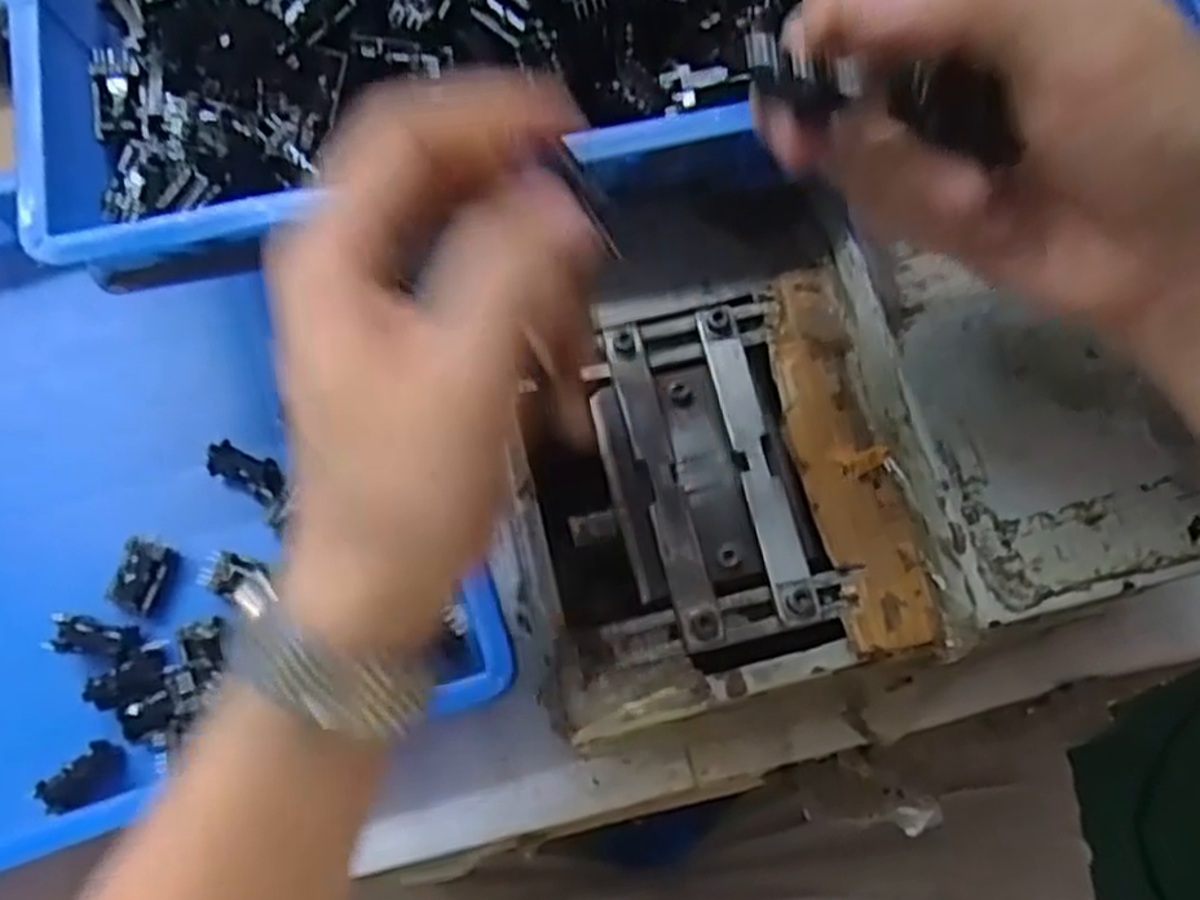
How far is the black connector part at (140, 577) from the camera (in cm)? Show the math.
Edge pixels: (157, 541), (130, 614)
Real span ≈ 3.3 cm
Span in pixels = √((157 - 130)² + (614 - 541)²) = 78 px
Focal length ≈ 940 px
Depth = focal length · real span / span in pixels = 940 · 3.3 / 78 = 39.8 cm
